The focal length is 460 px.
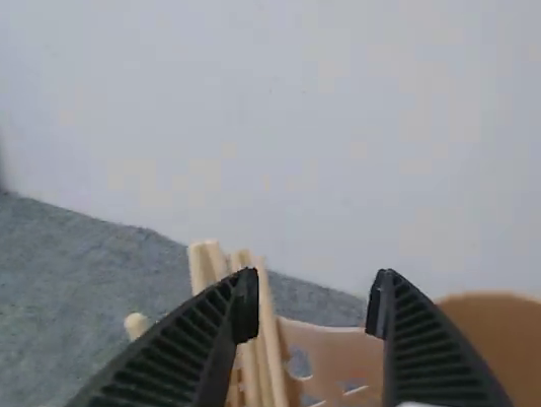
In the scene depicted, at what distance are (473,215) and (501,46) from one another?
0.447 feet

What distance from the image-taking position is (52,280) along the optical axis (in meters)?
0.391

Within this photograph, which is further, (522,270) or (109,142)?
(109,142)

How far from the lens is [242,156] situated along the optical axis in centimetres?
42.2

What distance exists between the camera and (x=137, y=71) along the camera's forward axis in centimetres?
41.3

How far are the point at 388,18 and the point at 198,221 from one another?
270mm

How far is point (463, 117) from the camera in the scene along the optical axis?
13.24 inches

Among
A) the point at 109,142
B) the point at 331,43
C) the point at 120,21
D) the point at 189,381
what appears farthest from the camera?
the point at 109,142

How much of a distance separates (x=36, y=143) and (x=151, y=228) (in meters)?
0.158

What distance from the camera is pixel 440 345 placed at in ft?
0.299

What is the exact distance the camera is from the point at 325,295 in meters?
0.401

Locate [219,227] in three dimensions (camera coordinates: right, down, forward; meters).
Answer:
(-0.052, 0.025, 0.471)

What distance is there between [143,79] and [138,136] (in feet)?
0.194

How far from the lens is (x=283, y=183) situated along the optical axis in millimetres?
421

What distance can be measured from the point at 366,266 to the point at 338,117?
149 mm

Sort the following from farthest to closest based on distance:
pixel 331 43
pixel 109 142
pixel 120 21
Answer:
pixel 109 142
pixel 120 21
pixel 331 43

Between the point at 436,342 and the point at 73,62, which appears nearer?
the point at 436,342

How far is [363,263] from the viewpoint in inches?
17.01

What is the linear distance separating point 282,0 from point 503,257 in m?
0.276

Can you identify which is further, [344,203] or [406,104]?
[344,203]

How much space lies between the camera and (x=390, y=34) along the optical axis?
0.325 m

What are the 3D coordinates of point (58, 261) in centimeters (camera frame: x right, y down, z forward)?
(-18.4, 5.0, 41.1)

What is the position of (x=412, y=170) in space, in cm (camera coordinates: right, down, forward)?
(11.7, -2.8, 37.1)
